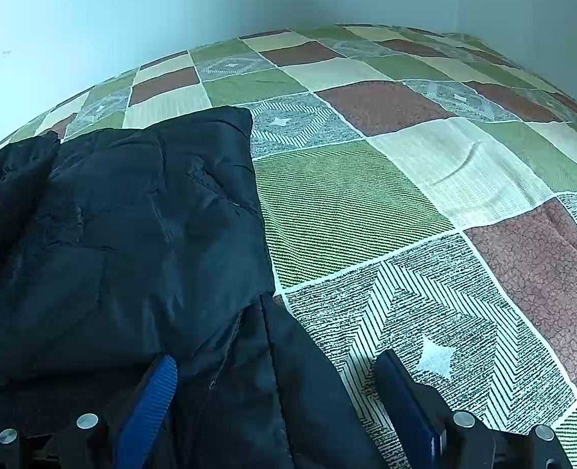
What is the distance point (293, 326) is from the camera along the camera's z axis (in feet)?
0.373

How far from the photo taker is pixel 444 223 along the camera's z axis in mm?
153

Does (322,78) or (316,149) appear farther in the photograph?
(322,78)

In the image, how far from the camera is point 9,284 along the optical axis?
0.109 meters

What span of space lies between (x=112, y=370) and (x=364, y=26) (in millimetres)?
710

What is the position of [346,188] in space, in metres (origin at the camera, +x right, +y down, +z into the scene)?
(0.034, -0.027, 0.179)

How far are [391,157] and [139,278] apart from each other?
16.8 cm

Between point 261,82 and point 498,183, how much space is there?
262mm

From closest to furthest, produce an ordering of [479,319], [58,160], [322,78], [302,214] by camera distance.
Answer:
[479,319] < [302,214] < [58,160] < [322,78]

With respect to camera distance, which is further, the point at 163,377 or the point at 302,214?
the point at 302,214

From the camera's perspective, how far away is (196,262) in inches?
4.49

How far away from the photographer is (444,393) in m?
0.093

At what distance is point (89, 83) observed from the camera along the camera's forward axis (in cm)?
50.9

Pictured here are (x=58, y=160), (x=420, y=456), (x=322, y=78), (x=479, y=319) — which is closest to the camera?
(x=420, y=456)

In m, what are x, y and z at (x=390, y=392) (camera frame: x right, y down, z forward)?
(0.033, 0.049, 0.086)

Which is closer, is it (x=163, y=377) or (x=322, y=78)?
(x=163, y=377)

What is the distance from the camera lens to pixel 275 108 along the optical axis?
0.268m

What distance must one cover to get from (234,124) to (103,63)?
0.560 meters

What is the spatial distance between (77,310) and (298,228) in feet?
0.368

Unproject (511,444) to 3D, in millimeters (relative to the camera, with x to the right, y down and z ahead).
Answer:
(60, 52, 51)

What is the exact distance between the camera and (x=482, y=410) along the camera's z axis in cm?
8.4

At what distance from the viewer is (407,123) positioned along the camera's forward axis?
23.0 centimetres

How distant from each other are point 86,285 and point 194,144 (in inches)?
3.67
